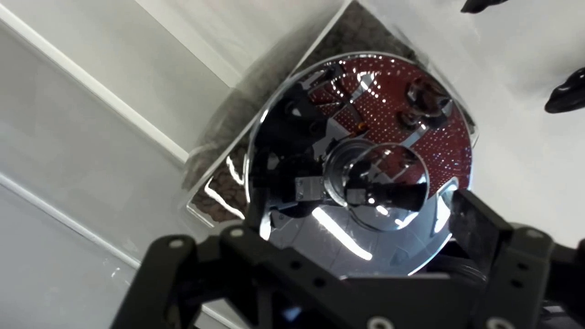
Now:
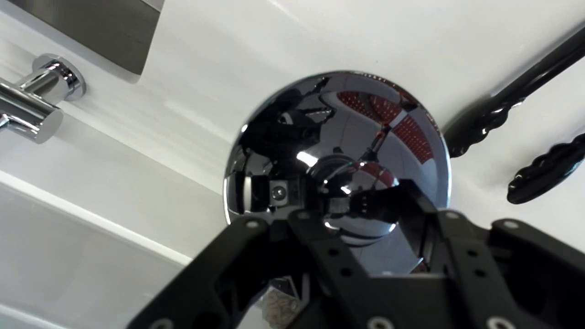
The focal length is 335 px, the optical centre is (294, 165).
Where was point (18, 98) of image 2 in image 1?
out of view
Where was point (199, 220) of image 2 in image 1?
[140, 57]
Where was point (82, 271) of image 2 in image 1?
out of view
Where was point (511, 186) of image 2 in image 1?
[559, 89]
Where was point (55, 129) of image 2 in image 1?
out of view
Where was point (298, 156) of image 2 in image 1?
moved
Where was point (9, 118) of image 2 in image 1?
out of view
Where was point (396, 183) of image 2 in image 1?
moved
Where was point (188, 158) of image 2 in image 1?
out of view
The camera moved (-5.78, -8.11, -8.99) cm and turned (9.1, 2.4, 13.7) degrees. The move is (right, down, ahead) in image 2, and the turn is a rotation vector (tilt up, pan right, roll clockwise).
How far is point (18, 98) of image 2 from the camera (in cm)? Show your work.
Match in image 1: out of view, so can't triangulate
Estimated depth ≈ 30.9 cm
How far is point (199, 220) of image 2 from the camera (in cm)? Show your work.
Match in image 1: (140, 57)
Lens distortion: small
Without the rotation = (140, 57) rotated by (-9.1, -2.4, -13.7) degrees = (113, 151)
Shift in x = 113 - 199 = -86 px
Pixels from centre = 113 - 294 = -181 px
Depth = (focal length × move right - pixels from centre × move ahead) / shift = (335 × (-5.78) - (-181) × (-8.99)) / (-86) = (-1936.3 - 1627.19) / (-86) = -3563.49 / (-86) = 41.4 cm
